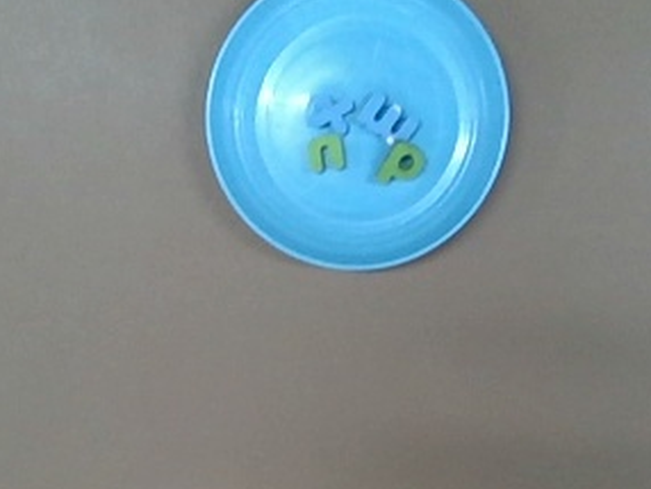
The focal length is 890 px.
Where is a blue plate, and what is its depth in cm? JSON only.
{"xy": [358, 85], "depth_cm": 59.5}
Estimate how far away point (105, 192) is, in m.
0.618
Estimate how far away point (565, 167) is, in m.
0.606
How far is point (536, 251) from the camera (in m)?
0.617
